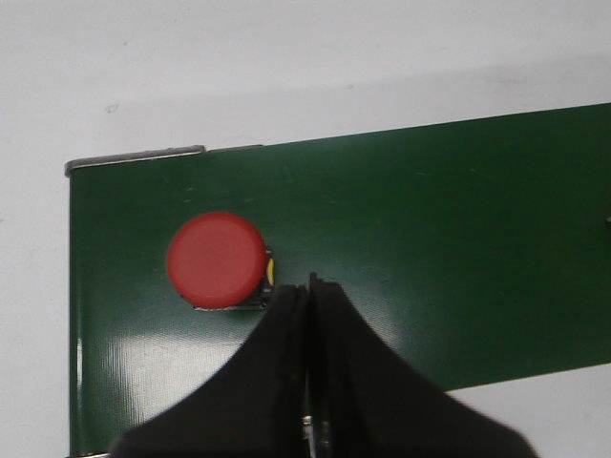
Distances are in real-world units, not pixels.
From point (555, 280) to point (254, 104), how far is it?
234 mm

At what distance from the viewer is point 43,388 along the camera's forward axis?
0.296 metres

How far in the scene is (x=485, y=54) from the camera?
0.377 metres

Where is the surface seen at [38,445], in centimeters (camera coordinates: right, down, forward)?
(-16.4, 14.5, 28.7)

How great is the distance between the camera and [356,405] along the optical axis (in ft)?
0.219

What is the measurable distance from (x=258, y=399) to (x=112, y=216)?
216 millimetres

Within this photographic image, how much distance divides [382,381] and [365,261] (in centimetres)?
18.5

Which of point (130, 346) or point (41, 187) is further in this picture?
point (41, 187)

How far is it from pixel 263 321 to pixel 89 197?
0.198 m

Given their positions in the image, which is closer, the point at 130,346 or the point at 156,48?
the point at 130,346

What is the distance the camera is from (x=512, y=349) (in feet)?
0.808

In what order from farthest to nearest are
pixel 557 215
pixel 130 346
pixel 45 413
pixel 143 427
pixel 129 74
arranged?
pixel 129 74 → pixel 45 413 → pixel 557 215 → pixel 130 346 → pixel 143 427

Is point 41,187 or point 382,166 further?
point 41,187

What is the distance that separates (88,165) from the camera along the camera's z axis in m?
0.265

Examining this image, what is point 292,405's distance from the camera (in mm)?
76

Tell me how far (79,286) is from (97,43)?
213mm

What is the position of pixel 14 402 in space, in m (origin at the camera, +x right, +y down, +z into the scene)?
(-0.182, 0.121, 0.293)

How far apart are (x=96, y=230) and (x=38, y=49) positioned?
19.7cm

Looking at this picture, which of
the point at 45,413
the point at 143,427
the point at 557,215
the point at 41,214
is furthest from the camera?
the point at 41,214

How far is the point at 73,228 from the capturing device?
0.842 ft

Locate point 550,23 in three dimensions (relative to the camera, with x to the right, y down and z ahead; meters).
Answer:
(0.200, -0.152, 0.388)

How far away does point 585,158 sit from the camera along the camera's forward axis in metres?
0.278

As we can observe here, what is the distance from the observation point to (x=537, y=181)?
0.273 meters
